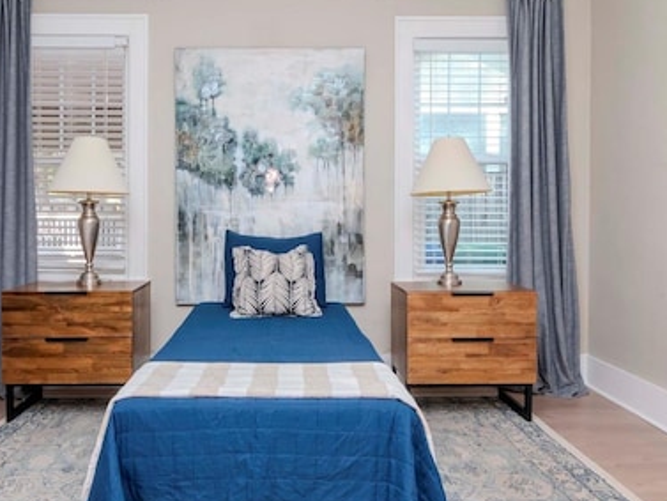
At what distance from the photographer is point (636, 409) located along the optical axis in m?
3.55

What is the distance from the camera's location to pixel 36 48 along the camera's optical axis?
137 inches

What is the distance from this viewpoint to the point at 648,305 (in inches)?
136

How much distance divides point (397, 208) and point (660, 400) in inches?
67.9

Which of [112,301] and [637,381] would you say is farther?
[637,381]

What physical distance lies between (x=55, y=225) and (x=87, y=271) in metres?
0.59

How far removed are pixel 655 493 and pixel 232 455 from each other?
5.87ft

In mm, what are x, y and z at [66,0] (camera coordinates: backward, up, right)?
(-3482, 1602, -1712)

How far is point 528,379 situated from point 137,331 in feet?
6.93

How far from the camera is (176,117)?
11.8 ft

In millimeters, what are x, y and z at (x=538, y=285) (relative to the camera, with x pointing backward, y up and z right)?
(-3801, -205, 1229)

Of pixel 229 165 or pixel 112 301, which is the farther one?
pixel 229 165

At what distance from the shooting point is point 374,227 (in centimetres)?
383

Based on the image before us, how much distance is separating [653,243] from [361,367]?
2.06 metres

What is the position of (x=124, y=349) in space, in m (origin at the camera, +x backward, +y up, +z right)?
(-3.04, -0.53, -1.12)

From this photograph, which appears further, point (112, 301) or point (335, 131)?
point (335, 131)

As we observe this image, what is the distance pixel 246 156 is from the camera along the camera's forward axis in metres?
3.67

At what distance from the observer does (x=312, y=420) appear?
183 cm

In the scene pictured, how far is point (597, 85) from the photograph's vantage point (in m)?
3.89

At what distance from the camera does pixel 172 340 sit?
2.56 meters

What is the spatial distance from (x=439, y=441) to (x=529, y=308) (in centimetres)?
88
